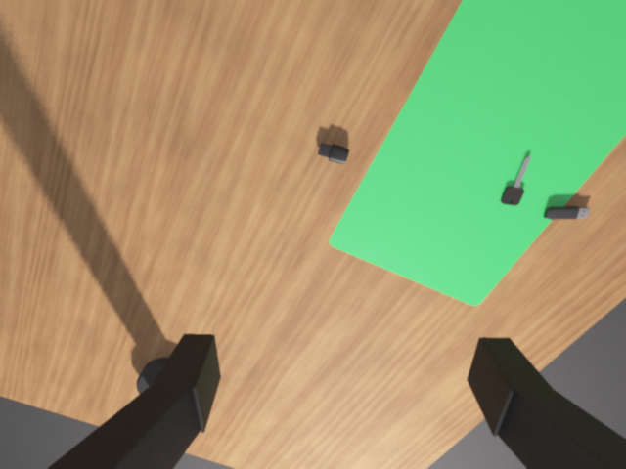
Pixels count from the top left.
The key at column 515, row 190 is at a depth of 37.4 cm.
The range from the camera to the surface at column 125, row 36 is 31.5 cm.
The range from the camera to the surface at column 555, row 202 is 38.3 cm.
The surface at column 396, row 122 sits 34.6 cm from the camera.
Of the surface at column 519, row 332 and the plug at column 565, row 212, the lower depth value goes to the plug at column 565, row 212.
A string stretched from the USB stick at column 334, row 152 to the plug at column 565, row 212 would measure 26.3 cm.
The camera's distance to the USB stick at column 334, row 152 comes out to 35.0 cm.
